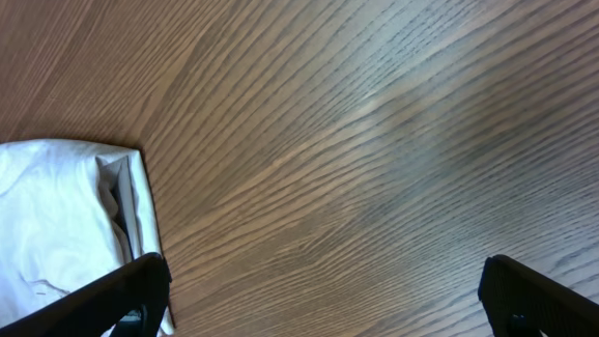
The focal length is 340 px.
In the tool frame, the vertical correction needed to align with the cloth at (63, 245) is 0.18 m down.
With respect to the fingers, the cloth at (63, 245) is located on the left.
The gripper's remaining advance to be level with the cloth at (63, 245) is 0.22 m.
